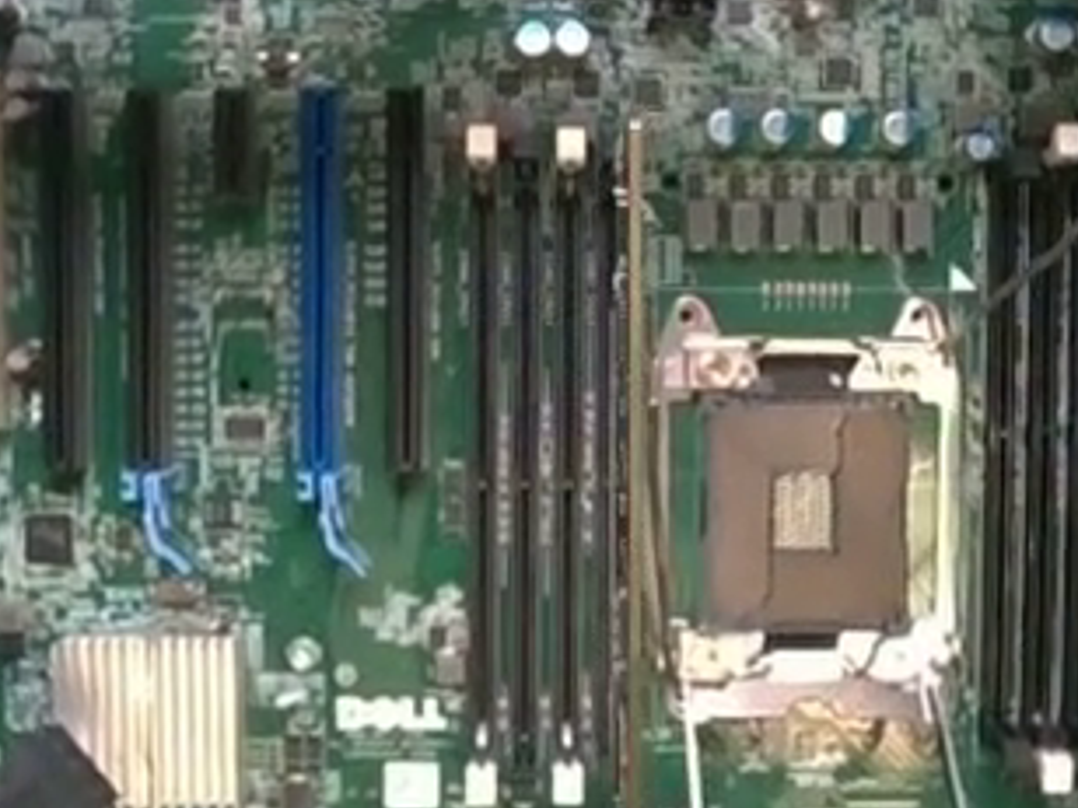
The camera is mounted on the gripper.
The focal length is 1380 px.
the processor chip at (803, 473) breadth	0.050 meters
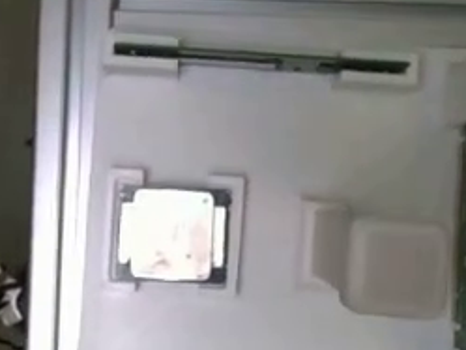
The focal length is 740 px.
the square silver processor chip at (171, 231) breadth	0.050 meters
